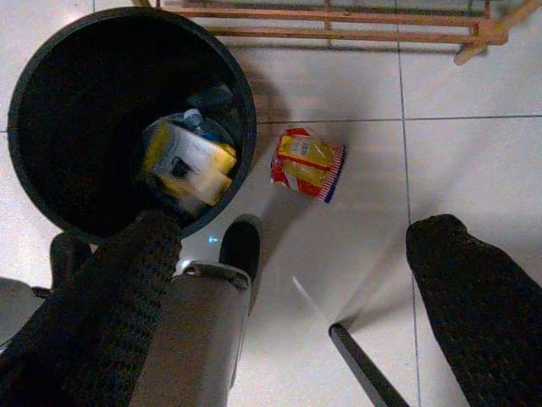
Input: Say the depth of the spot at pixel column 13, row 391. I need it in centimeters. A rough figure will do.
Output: 6 centimeters
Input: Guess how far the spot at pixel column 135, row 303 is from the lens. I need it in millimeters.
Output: 73 millimeters
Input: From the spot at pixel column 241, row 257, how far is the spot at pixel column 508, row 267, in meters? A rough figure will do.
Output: 0.52 meters
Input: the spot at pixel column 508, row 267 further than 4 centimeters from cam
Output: yep
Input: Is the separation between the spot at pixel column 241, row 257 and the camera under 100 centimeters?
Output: yep
